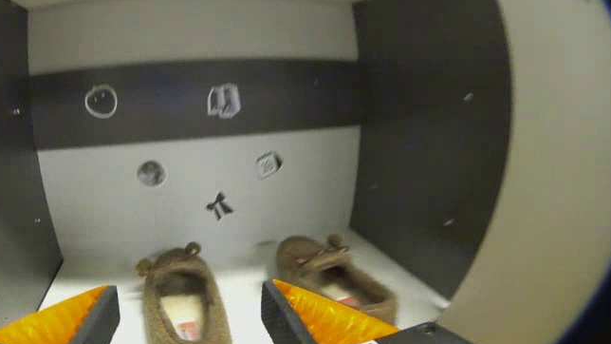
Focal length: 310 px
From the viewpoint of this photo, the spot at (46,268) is 27.3 centimeters away.
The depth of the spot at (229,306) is 33.2 centimeters.
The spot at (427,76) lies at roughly 34.4 centimeters from the camera.
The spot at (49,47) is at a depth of 24.7 centimeters.
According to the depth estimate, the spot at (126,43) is 29.7 centimeters from the camera.
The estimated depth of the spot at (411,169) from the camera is 40.3 centimeters.
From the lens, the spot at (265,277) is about 40.5 centimeters away.
